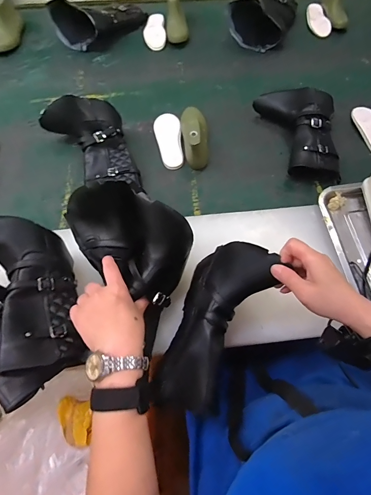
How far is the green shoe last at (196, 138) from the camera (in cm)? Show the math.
Endpoints: (191, 106), (199, 170)
Real size ≈ 14.6 cm
Size in the image = √((199 − 191)² + (170 − 106)²) = 64 px
Focal length ≈ 310 px
Depth = focal length × real size / size in the image = 310 × 14.6 / 64 = 70.7 cm
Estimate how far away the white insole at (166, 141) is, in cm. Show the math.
Endpoints: (165, 113), (171, 170)
Real size ≈ 13.5 cm
Size in the image = √((171 − 165)² + (170 − 113)²) = 57 px
Depth = focal length × real size / size in the image = 310 × 13.5 / 57 = 73.4 cm
